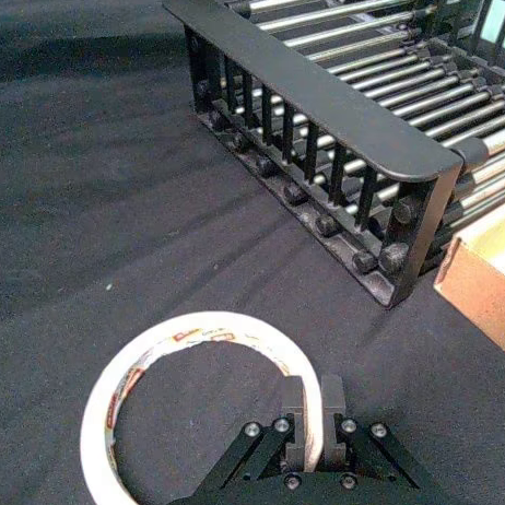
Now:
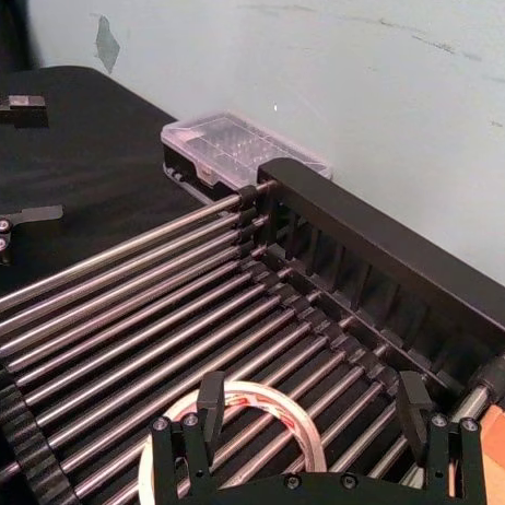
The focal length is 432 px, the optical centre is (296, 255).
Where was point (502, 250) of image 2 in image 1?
out of view
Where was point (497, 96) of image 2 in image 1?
out of view
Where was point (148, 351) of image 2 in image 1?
hidden
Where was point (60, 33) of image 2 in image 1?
out of view
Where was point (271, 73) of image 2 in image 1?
out of view
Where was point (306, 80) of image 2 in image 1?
out of view
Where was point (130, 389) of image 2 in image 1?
hidden
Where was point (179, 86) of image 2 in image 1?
out of view
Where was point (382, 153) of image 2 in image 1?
out of view
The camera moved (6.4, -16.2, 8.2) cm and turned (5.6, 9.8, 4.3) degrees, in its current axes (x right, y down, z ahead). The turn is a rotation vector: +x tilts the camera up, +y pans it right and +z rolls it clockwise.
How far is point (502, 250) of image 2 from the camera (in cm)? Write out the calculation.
In image 1: out of view, so can't triangulate
Estimated depth ≈ 32.3 cm
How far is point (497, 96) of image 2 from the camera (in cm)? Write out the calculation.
In image 1: out of view, so can't triangulate
Estimated depth ≈ 27.8 cm
